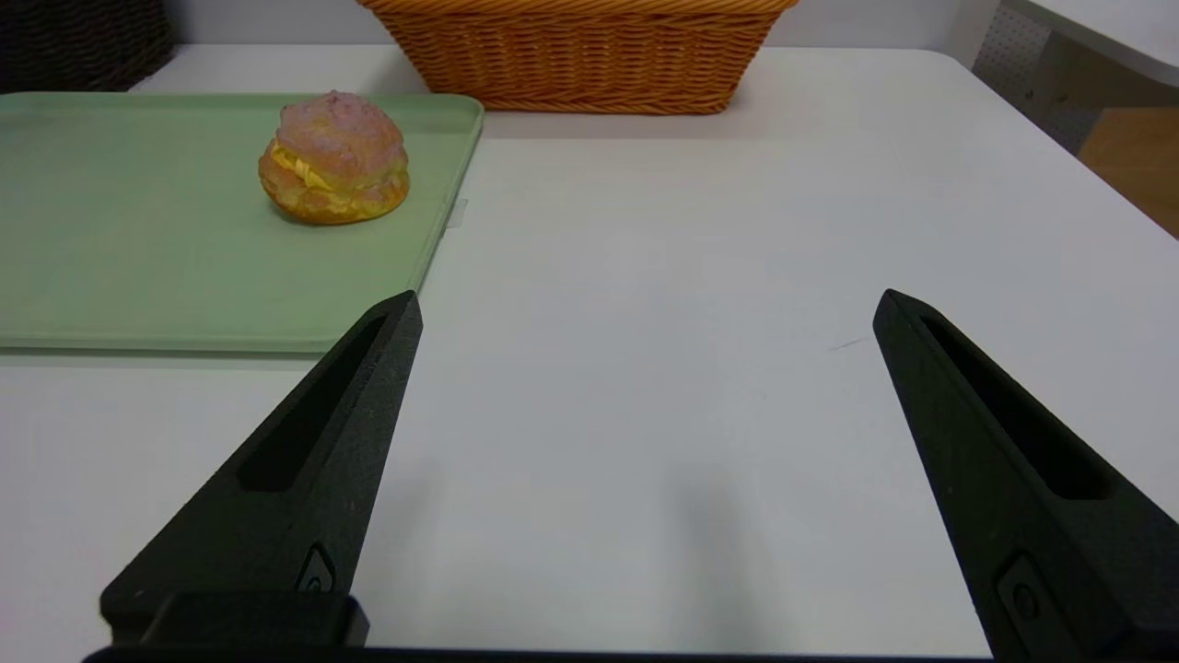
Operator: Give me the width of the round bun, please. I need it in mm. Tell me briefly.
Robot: It's about 79 millimetres across.
